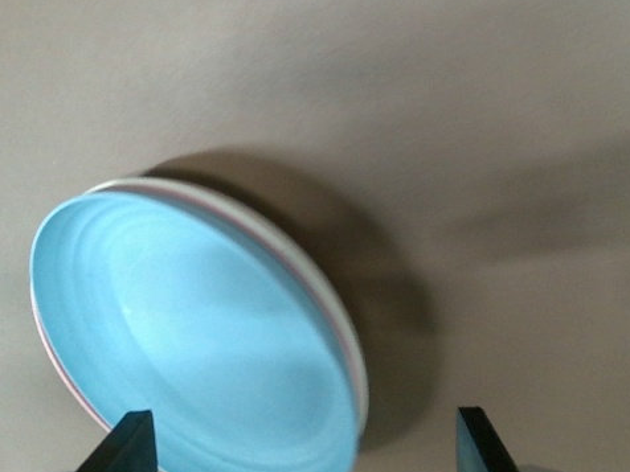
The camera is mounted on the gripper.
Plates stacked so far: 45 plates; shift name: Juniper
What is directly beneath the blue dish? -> At least one other round dish, with a pale rim, sits beneath the blue one.
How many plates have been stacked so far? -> 45 plates
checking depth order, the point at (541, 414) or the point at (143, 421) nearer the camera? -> The point at (143, 421).
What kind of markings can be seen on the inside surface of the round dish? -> It has faint, curved rings that follow its round shape.
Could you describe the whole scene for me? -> A small stack of round plates or shallow bowls, with a light blue one on top, sits on a plain greyish-beige surface. The stack casts a dark shadow to its right, and the dark tips of a gripper poke in at the bottom edge. The picture is a little blurry.
